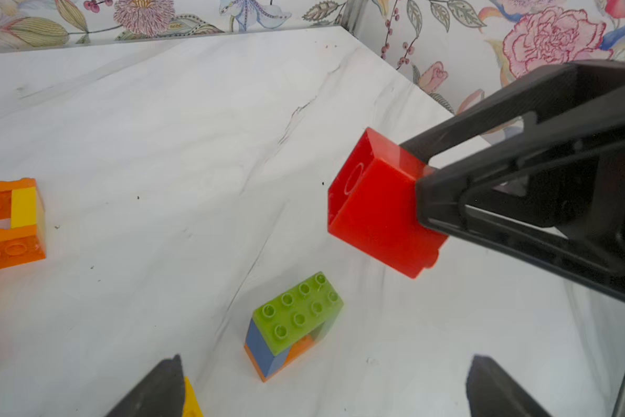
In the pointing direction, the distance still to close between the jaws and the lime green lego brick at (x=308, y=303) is 13.5 cm.
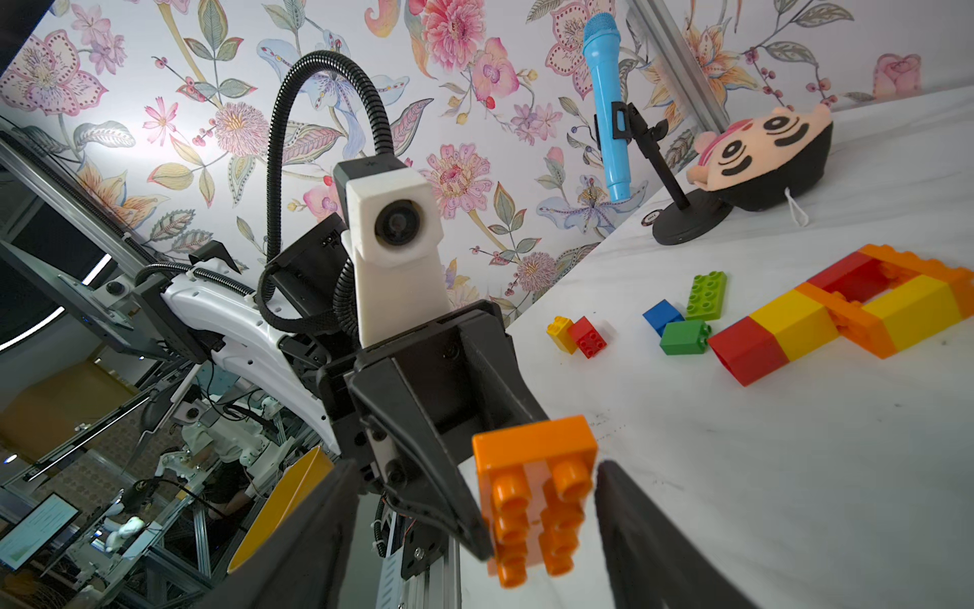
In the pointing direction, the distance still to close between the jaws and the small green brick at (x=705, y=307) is 25.5 cm.
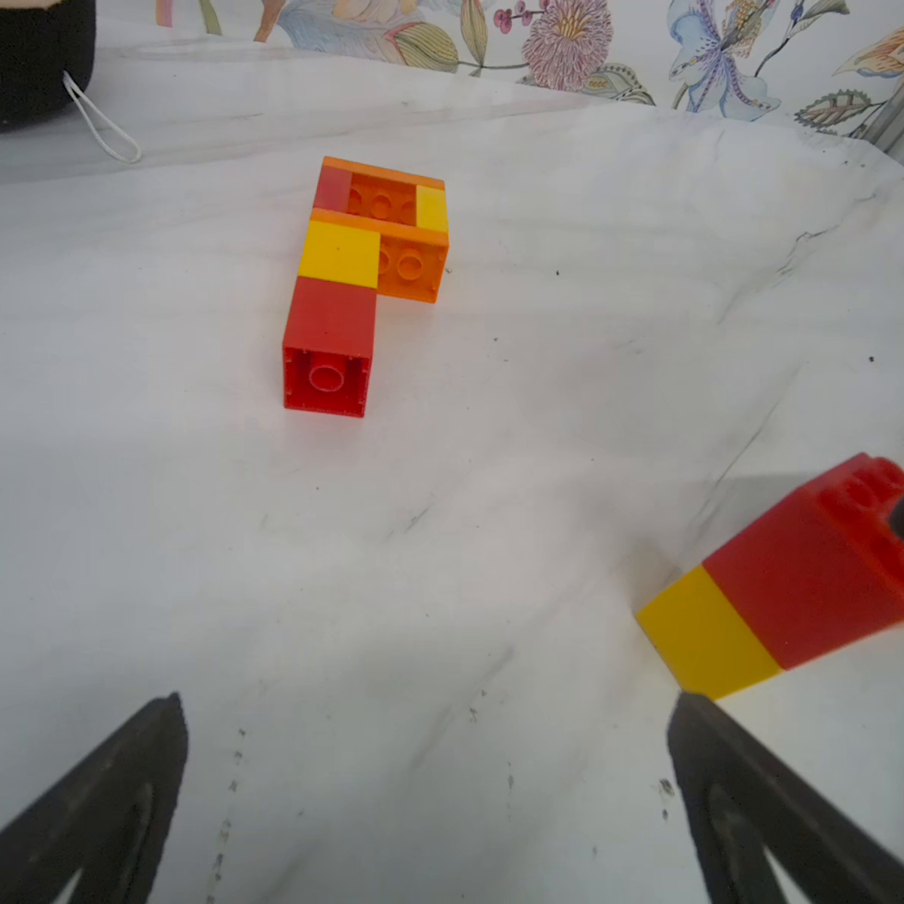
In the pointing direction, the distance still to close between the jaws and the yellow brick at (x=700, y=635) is 4.9 cm.
